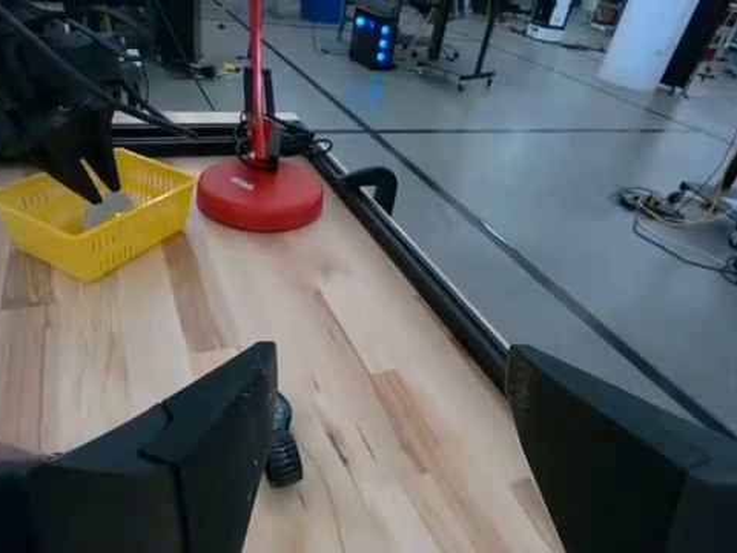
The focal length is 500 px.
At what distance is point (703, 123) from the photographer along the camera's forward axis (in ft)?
15.749

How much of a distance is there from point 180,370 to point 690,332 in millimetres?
2291

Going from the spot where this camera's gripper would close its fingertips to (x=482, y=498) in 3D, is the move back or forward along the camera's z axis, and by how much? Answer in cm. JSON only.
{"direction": "forward", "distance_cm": 21.6}

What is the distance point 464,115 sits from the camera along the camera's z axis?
4.038 metres

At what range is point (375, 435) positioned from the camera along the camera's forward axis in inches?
13.81

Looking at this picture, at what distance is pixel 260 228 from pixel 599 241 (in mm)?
2492

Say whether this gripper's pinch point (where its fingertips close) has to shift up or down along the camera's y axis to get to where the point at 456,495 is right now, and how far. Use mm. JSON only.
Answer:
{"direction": "down", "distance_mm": 123}

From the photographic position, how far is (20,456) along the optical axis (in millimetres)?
271

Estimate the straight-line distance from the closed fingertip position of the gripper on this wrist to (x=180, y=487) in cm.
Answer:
5.8

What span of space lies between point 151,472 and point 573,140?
4362 millimetres

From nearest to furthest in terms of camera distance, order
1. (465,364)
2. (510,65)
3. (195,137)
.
1. (465,364)
2. (195,137)
3. (510,65)

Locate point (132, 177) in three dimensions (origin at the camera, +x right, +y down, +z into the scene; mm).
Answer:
(-255, -107, 527)

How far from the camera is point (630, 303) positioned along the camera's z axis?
2.213m

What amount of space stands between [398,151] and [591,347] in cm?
179.6

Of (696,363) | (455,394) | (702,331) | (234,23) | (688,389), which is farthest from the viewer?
(234,23)

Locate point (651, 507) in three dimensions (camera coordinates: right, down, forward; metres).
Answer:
(0.036, 0.029, 0.064)

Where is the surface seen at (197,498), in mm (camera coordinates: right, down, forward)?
(-22, 29, 63)

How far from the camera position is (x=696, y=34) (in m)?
4.899

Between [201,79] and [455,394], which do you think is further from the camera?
[201,79]

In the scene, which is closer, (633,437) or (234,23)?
(633,437)

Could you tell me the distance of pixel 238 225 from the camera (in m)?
0.537

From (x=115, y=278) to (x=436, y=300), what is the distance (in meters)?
0.295

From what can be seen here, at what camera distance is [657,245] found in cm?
273.5

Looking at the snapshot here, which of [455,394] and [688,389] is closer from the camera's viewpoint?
[455,394]

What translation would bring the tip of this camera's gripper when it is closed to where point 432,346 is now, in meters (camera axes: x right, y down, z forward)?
(0.049, 0.042, 0.329)

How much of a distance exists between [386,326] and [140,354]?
8.06 inches

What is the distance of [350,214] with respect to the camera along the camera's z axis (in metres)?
0.609
